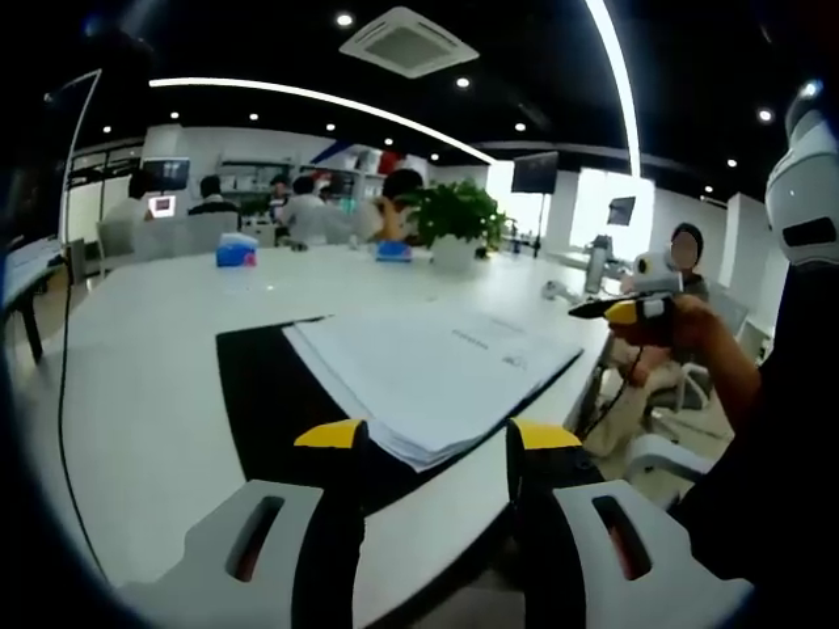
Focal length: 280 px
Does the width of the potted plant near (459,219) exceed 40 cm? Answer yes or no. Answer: No.
